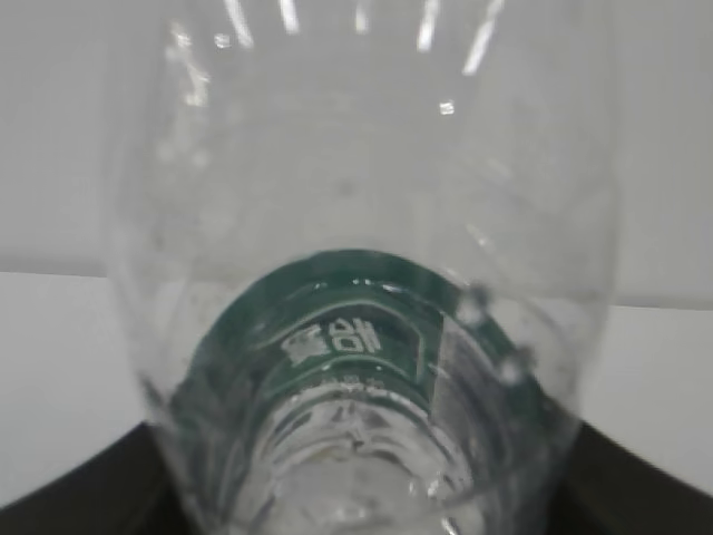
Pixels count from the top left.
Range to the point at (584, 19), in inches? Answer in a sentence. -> From where the picture was taken, the point at (584, 19) is about 13.6 in away.
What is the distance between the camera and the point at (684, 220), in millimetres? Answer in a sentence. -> The point at (684, 220) lies at roughly 442 mm from the camera.
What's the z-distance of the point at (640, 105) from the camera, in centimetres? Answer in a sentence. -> The z-distance from the camera to the point at (640, 105) is 38.8 cm.
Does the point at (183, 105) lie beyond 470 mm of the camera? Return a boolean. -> false
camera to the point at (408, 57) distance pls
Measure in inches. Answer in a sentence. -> Relative to the camera, the point at (408, 57) sits at a depth of 13.9 in.
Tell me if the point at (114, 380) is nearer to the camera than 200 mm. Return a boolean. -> false
